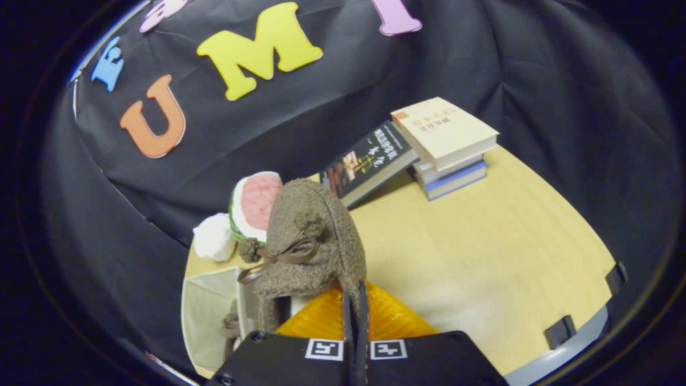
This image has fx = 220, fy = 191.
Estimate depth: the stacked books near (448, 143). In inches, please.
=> Estimated at 15.4 in.
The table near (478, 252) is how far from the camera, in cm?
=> 32.1 cm.
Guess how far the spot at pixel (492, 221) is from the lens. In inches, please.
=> The camera is 13.8 in from the spot at pixel (492, 221).
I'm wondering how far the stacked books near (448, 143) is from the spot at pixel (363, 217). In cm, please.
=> Somewhere around 27.1 cm.
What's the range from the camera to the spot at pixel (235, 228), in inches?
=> The camera is 18.3 in from the spot at pixel (235, 228).
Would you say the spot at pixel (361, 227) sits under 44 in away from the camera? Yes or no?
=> Yes.
